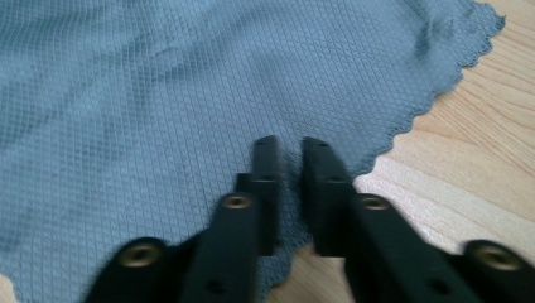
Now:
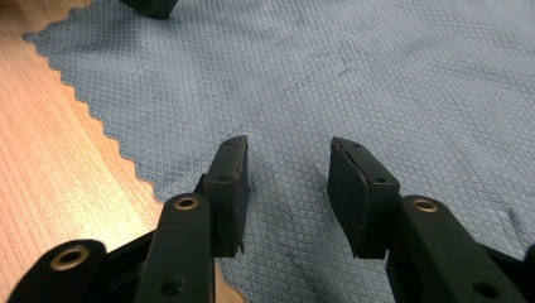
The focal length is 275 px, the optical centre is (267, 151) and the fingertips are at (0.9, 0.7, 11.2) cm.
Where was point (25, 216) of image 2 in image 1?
out of view
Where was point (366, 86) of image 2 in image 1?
[181, 66]
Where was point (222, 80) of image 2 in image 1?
[32, 66]
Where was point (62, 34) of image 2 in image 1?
out of view
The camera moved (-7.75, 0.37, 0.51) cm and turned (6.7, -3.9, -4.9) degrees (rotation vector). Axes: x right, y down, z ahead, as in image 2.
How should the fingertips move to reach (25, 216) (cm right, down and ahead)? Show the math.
Match in image 1: out of view, so can't triangulate
Estimated depth ≈ 10.4 cm
Right of the camera = (x - centre x) * depth / focal length = (25 - 267) * 10.4 / 275 = -9.2 cm
Down from the camera = (y - centre y) * depth / focal length = (216 - 151) * 10.4 / 275 = 2.5 cm
From the fingertips = (right, down, depth) - fingertips = (-9.2, 2.5, 10.4) - (0.9, 0.7, 11.2) = (-10.1, 1.8, -0.8) cm
Would closing now pinch that exact spot? no
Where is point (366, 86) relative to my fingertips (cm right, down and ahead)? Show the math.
Match in image 1: (181, 66)
Lens distortion: small
Without the rotation = (181, 66) rotated by (-6.7, 3.9, 4.9) degrees = (209, 95)
Shift in x = 209 - 366 = -157 px
Pixels from centre = 209 - 267 = -58 px
Depth = (focal length * move right - pixels from centre * move ahead) / shift = (275 * (-7.75) - (-58) * 0.51) / (-157) = (-2131.25 - (-29.58)) / (-157) = -2101.67 / (-157) = 13.4 cm
Right of the camera = (x - centre x) * depth / focal length = (366 - 267) * 13.4 / 275 = 4.8 cm
Down from the camera = (y - centre y) * depth / focal length = (86 - 151) * 13.4 / 275 = -3.2 cm
From the fingertips = (right, down, depth) - fingertips = (4.8, -3.2, 13.4) - (0.9, 0.7, 11.2) = (3.9, -3.9, 2.2) cm
Would closing now pinch that exact spot? no
